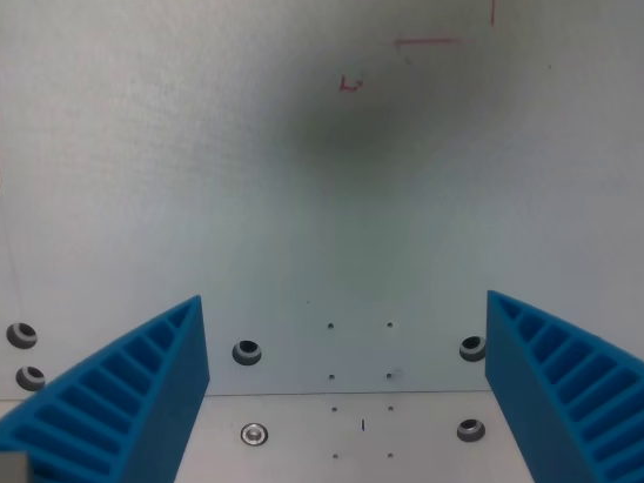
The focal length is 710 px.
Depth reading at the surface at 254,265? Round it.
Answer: 16 in
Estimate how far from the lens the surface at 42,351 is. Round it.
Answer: 17 in
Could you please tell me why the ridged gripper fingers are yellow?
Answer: The ridged gripper fingers are actually blue, not yellow.
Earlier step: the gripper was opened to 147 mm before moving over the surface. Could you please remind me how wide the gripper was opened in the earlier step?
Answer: The gripper was opened to 147 mm.
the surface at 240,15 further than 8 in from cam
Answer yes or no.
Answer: Yes
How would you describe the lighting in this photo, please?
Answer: Uneven, with a dark shadow near the upper middle.
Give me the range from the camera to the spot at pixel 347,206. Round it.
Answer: 16 in
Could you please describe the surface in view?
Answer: It is a smooth, pale grey surface with several holes and a few red marks.
